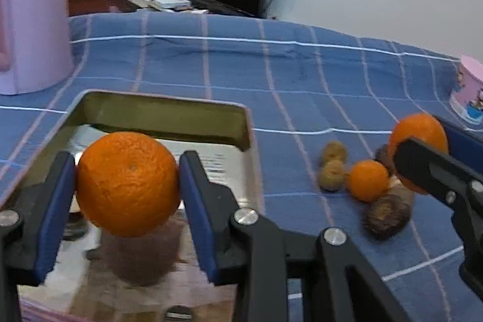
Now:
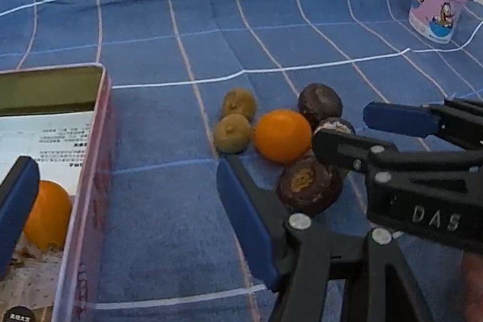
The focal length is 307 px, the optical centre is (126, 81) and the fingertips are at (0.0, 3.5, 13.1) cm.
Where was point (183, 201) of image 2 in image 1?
[301, 222]
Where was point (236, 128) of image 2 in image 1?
[339, 171]
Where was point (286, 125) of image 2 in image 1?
[372, 172]
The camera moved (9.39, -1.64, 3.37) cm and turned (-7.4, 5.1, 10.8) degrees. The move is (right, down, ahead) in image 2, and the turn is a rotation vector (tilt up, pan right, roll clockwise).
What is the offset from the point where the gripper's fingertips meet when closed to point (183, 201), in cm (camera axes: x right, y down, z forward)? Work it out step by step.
Match in image 1: (301, 222)
Lens distortion: too large to triangulate
Depth by eye ≈ 17.2 cm
Right of the camera ≈ 3.4 cm
Down from the camera ≈ 7.2 cm
From the fingertips = (right, down, depth) − fingertips = (3.4, 7.2, 17.2) − (0.0, 3.5, 13.1) = (3.4, 3.7, 4.1) cm
Between the fingers? no
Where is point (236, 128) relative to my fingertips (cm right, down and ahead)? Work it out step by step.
Match in image 1: (339, 171)
Lens distortion: too large to triangulate
Depth by eye ≈ 19.0 cm
Right of the camera ≈ 7.2 cm
Down from the camera ≈ 3.1 cm
From the fingertips = (right, down, depth) − fingertips = (7.2, 3.1, 19.0) − (0.0, 3.5, 13.1) = (7.2, -0.4, 5.9) cm
Between the fingers? no
